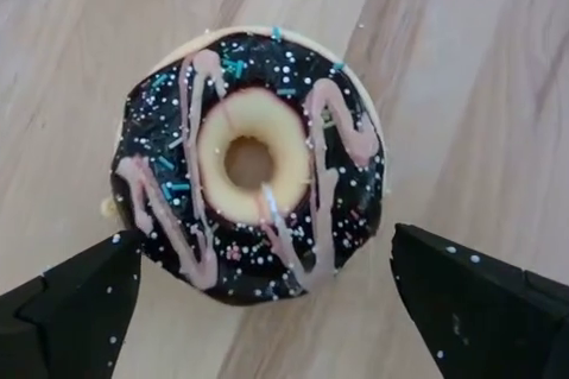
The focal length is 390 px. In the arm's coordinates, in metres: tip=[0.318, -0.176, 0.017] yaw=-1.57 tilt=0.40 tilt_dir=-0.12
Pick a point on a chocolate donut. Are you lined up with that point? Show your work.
Chocolate donut: pixel (248, 165)
Where the gripper would land: (263, 236)
Error right in the image ≈ -0.004 m
Error up in the image ≈ 0.020 m
Image right, in the arm's axes = (cos(yaw), sin(yaw)) = (cos(-1.57), sin(-1.57)) = (0.001, -1.000)
Image up, in the arm's axes = (-sin(yaw), cos(yaw)) = (1.000, 0.001)
Move = error right * image right + error up * image up = -0.004 * (0.001, -1.000) + 0.020 * (1.000, 0.001) = (0.020, 0.004) m
Target = tip + move = (0.318, -0.176) + (0.020, 0.004) = (0.338, -0.172) m
Length of the move = sqrt(0.020^2 + 0.004^2) = 0.02040 m
Lined up (within 0.02 m)? 0.02040 >= 0.02, so no
